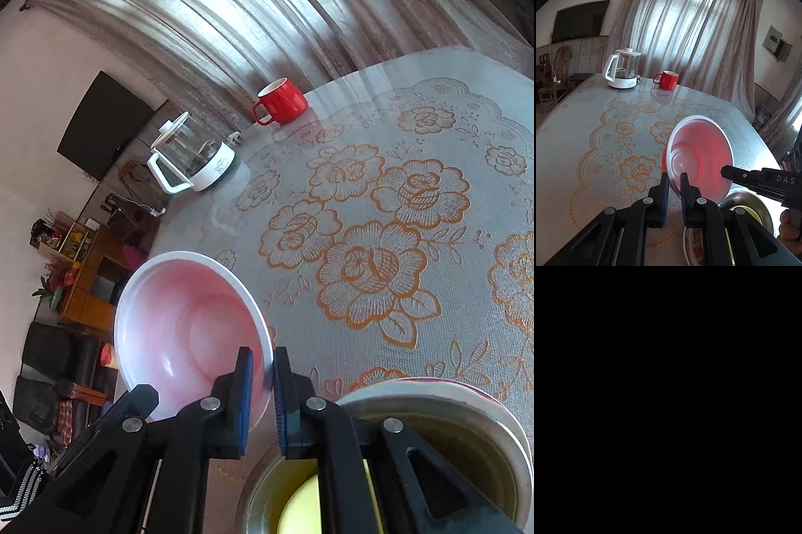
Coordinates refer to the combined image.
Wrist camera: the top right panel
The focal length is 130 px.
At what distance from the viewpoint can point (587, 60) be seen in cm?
131.8

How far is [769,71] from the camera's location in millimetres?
1667

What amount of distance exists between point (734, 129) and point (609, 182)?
513mm

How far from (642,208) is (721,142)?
133 millimetres

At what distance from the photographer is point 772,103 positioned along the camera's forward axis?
1996 mm

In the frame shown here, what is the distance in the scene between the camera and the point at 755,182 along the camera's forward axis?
0.364 feet

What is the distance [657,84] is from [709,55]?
1303 millimetres

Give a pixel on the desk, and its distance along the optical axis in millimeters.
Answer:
(582, 153), 212 millimeters

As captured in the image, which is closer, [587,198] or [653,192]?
[653,192]

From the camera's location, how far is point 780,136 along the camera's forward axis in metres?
1.64

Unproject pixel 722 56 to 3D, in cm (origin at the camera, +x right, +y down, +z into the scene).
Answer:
(72.6, -108.8, 139.6)

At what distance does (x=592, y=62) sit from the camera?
135.9cm

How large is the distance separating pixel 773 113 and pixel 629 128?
287.6 cm

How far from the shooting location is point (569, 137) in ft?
0.74

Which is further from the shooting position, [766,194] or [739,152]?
[739,152]

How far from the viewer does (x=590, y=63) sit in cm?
136.0

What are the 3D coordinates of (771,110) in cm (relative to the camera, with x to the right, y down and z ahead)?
(220.9, -55.2, 201.1)

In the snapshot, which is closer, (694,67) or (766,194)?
(766,194)
